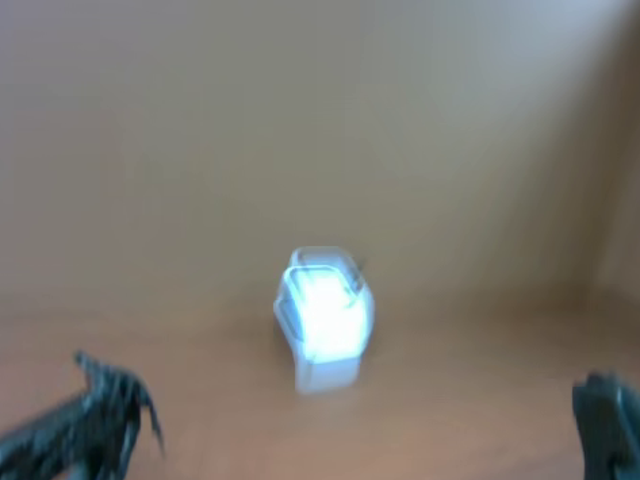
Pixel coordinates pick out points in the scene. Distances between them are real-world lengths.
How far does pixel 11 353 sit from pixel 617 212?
1.11 m

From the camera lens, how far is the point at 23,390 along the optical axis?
0.46 metres

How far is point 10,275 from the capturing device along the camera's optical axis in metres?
0.56

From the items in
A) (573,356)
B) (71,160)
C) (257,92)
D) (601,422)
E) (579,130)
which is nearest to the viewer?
(601,422)

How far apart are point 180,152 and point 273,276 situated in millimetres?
225

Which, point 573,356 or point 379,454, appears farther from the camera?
point 573,356

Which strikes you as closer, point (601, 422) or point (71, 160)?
point (601, 422)

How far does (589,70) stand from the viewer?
80.6 centimetres

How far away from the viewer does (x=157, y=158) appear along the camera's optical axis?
0.58 meters

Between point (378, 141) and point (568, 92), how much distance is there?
0.42 metres

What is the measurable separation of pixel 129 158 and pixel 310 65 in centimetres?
26.7

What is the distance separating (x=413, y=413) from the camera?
47.9cm

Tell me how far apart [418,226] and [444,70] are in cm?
26.0

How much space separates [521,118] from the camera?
778mm

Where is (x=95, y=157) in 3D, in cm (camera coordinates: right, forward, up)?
(-26.7, 55.1, 9.9)

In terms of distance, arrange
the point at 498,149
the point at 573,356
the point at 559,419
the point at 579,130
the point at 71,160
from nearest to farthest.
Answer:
the point at 559,419
the point at 71,160
the point at 573,356
the point at 498,149
the point at 579,130

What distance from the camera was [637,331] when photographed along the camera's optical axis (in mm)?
769

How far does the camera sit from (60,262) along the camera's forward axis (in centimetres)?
57.2

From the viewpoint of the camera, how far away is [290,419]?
45.3cm

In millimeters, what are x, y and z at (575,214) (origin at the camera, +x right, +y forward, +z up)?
(560, 910, 56)

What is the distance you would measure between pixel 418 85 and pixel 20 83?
0.52m

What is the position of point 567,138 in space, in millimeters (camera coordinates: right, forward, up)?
(497, 835, 204)

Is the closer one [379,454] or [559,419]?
[379,454]
